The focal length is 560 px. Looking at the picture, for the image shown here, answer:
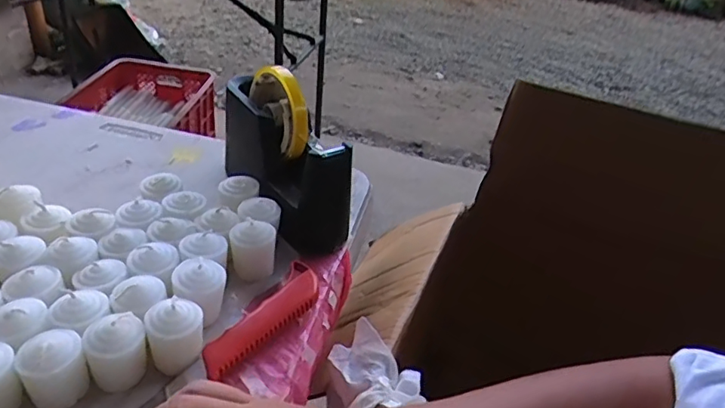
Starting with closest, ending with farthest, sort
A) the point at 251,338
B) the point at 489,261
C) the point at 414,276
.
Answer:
the point at 251,338 → the point at 414,276 → the point at 489,261

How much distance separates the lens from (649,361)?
1.122 feet

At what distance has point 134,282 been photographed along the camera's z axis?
15.76 inches

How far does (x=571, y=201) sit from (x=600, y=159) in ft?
0.21

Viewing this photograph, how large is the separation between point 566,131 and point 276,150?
1.195 ft

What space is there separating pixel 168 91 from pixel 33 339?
6.150 ft

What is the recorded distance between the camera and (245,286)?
0.48 m

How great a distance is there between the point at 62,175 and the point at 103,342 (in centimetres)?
29.5

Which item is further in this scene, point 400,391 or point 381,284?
point 381,284

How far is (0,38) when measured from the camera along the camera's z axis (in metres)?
2.41

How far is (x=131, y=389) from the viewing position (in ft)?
1.23

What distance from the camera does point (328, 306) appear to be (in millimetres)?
477

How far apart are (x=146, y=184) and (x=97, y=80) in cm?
164.5

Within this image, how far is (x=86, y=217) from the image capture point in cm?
46.2

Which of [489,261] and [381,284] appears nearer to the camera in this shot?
[381,284]

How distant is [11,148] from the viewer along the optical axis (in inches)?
24.08

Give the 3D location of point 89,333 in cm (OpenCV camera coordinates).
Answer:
(-17.6, 8.4, 35.9)

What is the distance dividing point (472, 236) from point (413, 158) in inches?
64.56

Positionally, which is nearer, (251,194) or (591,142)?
(251,194)

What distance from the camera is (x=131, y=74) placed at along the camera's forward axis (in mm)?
2034

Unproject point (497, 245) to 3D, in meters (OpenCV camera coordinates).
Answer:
(0.184, 0.057, 0.757)

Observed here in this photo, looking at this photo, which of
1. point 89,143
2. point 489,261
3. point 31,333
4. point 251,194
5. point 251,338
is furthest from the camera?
point 489,261

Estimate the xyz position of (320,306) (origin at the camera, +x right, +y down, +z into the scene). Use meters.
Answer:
(-0.035, 0.085, 0.464)
